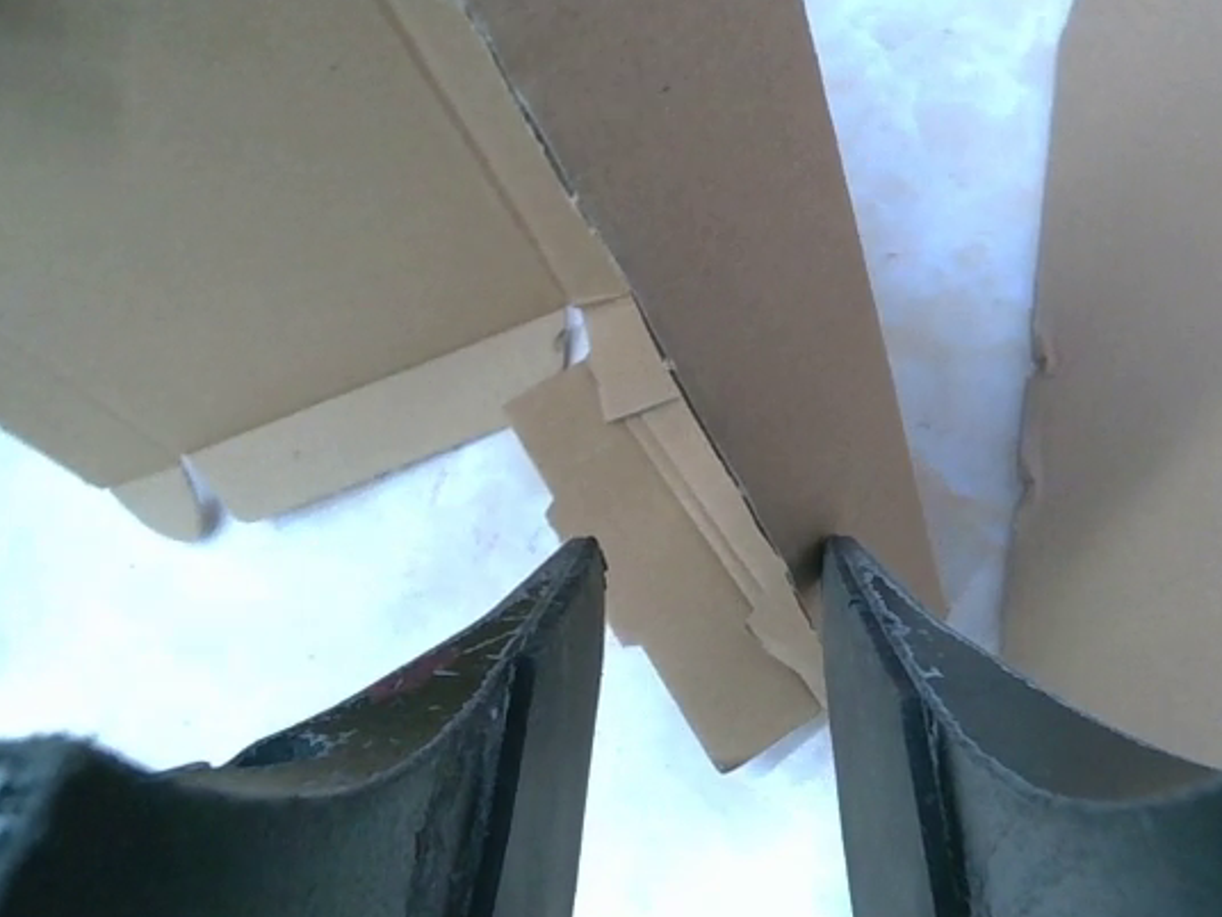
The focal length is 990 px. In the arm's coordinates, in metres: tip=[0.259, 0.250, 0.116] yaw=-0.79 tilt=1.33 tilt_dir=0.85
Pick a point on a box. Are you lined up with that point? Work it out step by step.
Box: at (352, 119)
Going straight down, the gripper lands at: (841, 683)
Gap right in the picture ≈ -0.083 m
Gap up in the picture ≈ 0.106 m
Picture right, in the arm's axes = (cos(yaw), sin(yaw)) = (cos(-0.79), sin(-0.79)) = (0.704, -0.710)
Picture up, in the arm's axes = (-sin(yaw), cos(yaw)) = (0.710, 0.704)
Move = gap right × picture right + gap up × picture up = -0.083 × (0.704, -0.710) + 0.106 × (0.710, 0.704) = (0.017, 0.134) m
New position = tip + move = (0.259, 0.250) + (0.017, 0.134) = (0.276, 0.384) m
Distance to move = √(0.017² + 0.134²) = 0.135 m
Lined up (within 0.02 m)? 0.135 ≥ 0.02, so no
